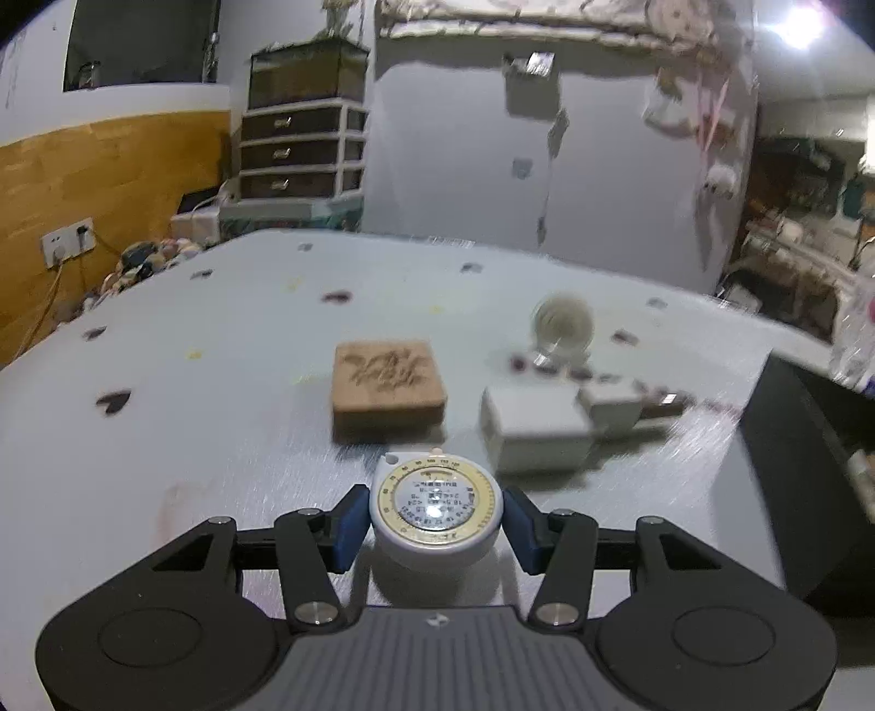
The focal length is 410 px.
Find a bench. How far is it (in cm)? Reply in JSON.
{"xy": [164, 416], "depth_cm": 22.1}
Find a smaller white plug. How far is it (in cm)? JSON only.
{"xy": [613, 408], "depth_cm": 22.3}
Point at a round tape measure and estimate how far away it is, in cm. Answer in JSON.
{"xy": [436, 506], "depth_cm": 13.0}
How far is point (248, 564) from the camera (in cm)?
8.9
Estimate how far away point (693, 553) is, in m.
0.075
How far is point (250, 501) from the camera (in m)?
0.179
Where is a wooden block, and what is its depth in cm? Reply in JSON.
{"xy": [387, 387], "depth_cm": 23.2}
